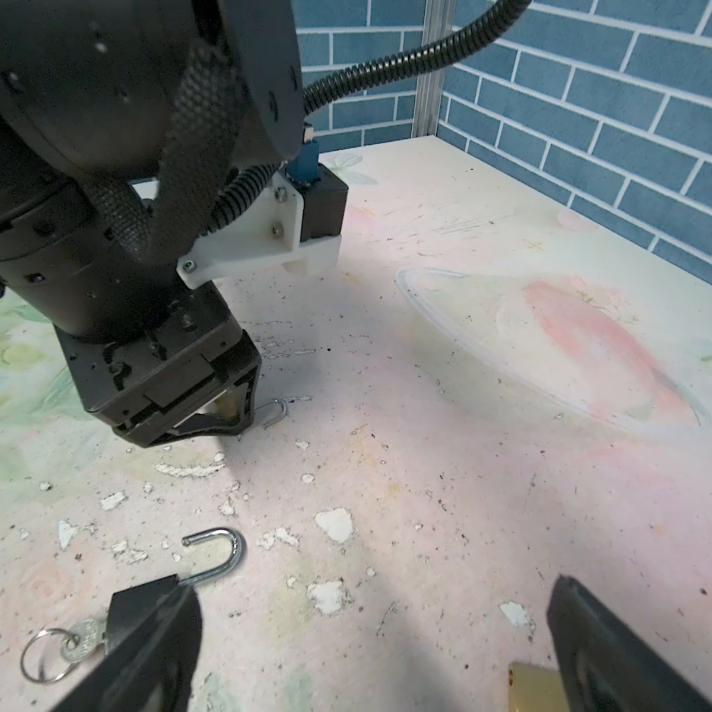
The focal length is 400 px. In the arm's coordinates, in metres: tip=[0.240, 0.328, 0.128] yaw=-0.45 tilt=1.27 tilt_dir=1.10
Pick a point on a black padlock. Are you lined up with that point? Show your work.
Black padlock: at (235, 552)
Going straight down, the gripper lands at: (348, 702)
Offset right in the image ≈ -0.060 m
Offset up in the image ≈ 0.058 m
Image right, in the arm's axes = (cos(yaw), sin(yaw)) = (cos(-0.45), sin(-0.45)) = (0.900, -0.435)
Image up, in the arm's axes = (-sin(yaw), cos(yaw)) = (0.435, 0.900)
Move = offset right * image right + offset up * image up = -0.060 * (0.900, -0.435) + 0.058 * (0.435, 0.900) = (-0.029, 0.078) m
New position = tip + move = (0.240, 0.328) + (-0.029, 0.078) = (0.211, 0.406) m
Distance to move = sqrt((-0.029)^2 + 0.078^2) = 0.083 m
Lined up (within 0.02 m)? 0.083 >= 0.02, so no
